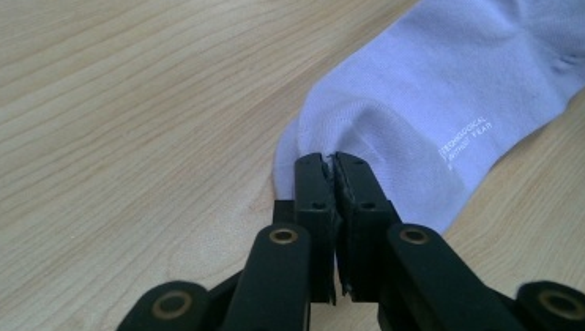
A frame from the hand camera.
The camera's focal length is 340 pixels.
Looking through the camera, the spot at [383, 221] is about 7.3 cm away.
The distance of the spot at [358, 175] from the spot at [21, 229] is about 13.6 cm.
The Euclidean distance from the spot at [59, 232] to the spot at [383, 221] measures 13.0 cm.
The spot at [221, 3] is at a depth of 19.4 cm.
The spot at [552, 257] sits 15.5 cm from the camera.
Seen from the camera, the spot at [21, 229] lies at a depth of 13.5 cm.
